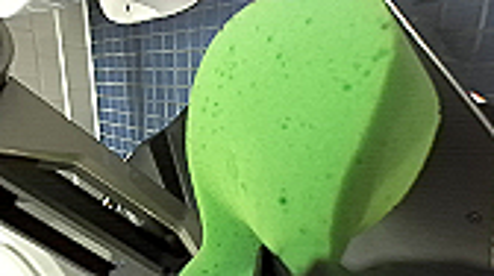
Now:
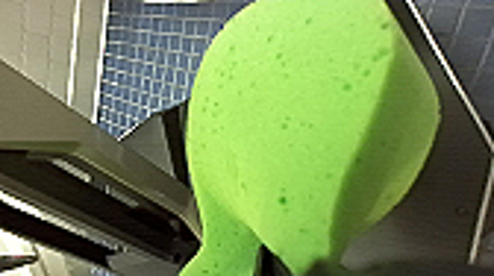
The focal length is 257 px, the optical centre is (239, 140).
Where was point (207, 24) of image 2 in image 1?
[185, 36]
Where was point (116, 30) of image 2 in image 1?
[101, 58]
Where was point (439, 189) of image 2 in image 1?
[444, 194]
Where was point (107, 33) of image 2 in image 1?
[94, 63]
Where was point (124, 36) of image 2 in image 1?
[111, 62]
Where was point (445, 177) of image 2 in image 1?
[448, 180]
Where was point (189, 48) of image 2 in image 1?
[173, 63]
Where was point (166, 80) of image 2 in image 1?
[157, 100]
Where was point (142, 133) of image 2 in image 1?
[135, 165]
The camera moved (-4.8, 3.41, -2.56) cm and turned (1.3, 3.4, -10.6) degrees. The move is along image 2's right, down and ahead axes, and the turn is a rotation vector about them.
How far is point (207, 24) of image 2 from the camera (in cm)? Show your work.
Same point in image 1: (185, 36)
Lens distortion: small
With the camera's turn undone = (185, 36) rotated by (-1.3, -3.4, 10.6) degrees = (189, 32)
Shift in x = 189 - 207 = -18 px
Pixels from centre = 189 - 239 = -50 px
Depth = (focal length · move right - pixels from centre · move ahead) / shift = (257 · (-4.8) - (-50) · (-2.56)) / (-18) = (-1233.6 - 128) / (-18) = -1361.6 / (-18) = 75.6 cm
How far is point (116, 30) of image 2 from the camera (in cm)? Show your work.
Same point in image 1: (101, 58)
Lens distortion: small
With the camera's turn undone = (101, 58) rotated by (-1.3, -3.4, 10.6) degrees = (100, 36)
Shift in x = 100 - 116 = -16 px
Pixels from centre = 100 - 239 = -139 px
Depth = (focal length · move right - pixels from centre · move ahead) / shift = (257 · (-4.8) - (-139) · (-2.56)) / (-16) = (-1233.6 - 355.84) / (-16) = -1589.44 / (-16) = 99.3 cm
